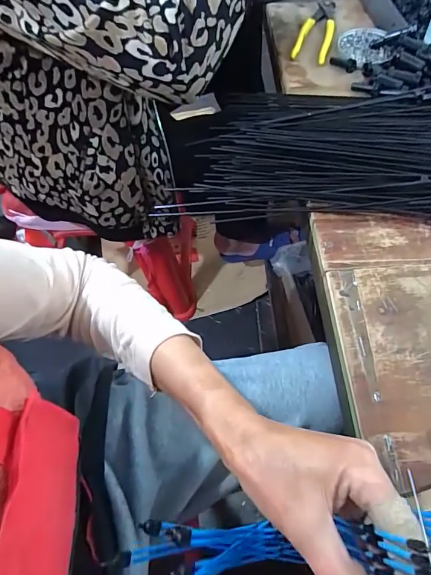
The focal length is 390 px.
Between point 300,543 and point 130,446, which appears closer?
point 300,543

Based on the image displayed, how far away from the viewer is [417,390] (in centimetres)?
33.7

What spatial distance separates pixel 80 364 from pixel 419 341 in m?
0.38

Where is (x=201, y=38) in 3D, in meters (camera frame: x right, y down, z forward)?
(-0.011, -0.278, 0.431)

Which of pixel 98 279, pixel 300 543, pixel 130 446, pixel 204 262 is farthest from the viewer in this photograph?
pixel 204 262

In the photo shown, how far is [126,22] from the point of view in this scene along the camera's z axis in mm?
411

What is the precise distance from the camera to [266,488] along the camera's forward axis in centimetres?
22.9

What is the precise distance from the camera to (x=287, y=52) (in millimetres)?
589

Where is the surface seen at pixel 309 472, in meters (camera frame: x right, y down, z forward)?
(0.056, 0.106, 0.222)

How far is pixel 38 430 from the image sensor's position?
25.2cm

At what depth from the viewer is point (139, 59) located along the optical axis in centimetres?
43.0

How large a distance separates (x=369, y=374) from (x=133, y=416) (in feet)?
0.82

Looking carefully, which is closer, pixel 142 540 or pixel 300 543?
pixel 300 543

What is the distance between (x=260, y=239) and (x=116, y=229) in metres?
0.40

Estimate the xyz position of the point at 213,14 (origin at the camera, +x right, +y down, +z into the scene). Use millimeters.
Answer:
(2, -306, 432)

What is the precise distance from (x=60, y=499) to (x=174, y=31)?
1.465ft

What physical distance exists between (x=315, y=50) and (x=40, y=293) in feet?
1.73

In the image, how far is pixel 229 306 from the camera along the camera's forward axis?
1.20 m

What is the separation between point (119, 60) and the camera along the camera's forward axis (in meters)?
0.43

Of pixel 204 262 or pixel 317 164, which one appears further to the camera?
pixel 204 262

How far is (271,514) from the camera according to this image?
0.22 m

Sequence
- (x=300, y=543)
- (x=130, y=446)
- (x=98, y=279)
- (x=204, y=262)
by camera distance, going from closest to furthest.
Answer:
(x=300, y=543), (x=98, y=279), (x=130, y=446), (x=204, y=262)

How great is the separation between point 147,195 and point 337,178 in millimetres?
390
